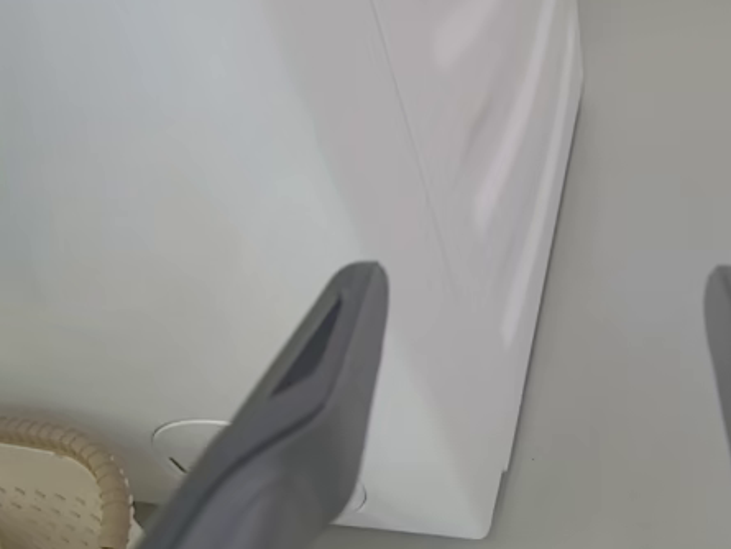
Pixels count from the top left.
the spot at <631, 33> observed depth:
0.74 metres
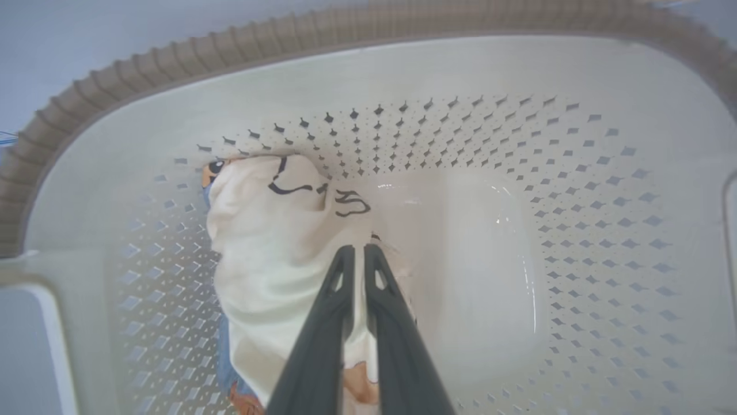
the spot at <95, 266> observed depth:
0.13 metres
